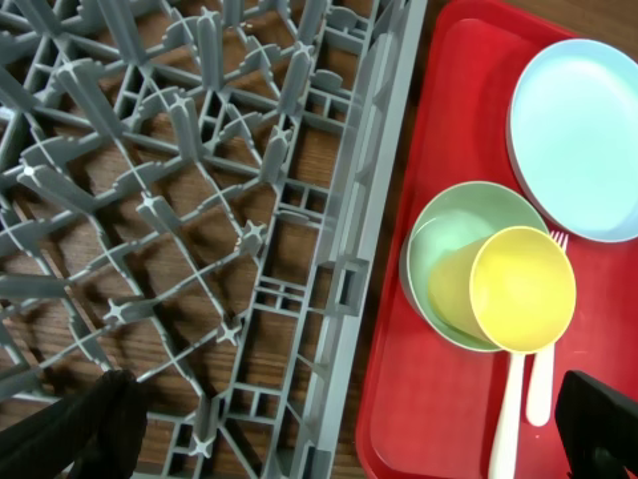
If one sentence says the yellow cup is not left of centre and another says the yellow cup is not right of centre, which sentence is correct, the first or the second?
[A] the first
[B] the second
A
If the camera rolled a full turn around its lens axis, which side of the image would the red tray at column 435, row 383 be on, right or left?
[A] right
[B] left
A
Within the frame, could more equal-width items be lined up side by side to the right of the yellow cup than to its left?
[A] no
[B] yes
A
